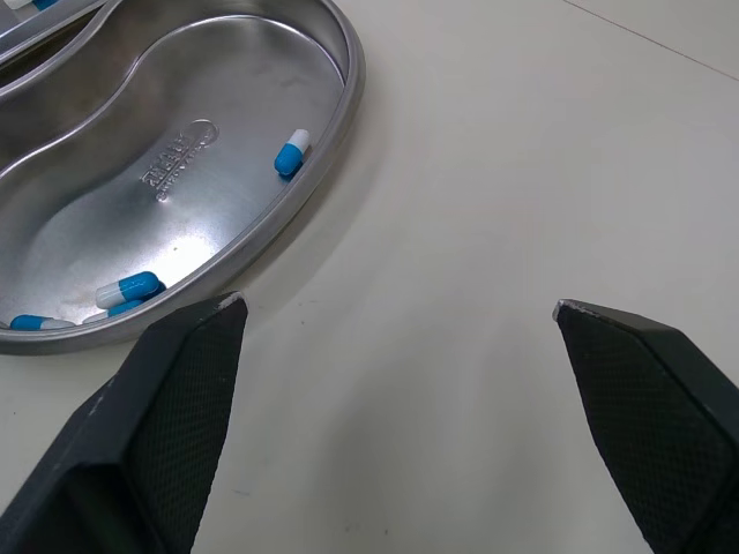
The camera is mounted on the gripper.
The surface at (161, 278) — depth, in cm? Approx. 15.1 cm
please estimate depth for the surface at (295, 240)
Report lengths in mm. Approx. 156 mm
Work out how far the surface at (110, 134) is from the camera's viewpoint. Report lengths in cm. Approx. 17.6 cm
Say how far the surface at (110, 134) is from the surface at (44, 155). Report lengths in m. Approx. 0.024 m
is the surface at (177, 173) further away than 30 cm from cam Nope
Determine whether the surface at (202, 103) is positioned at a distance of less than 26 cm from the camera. Yep
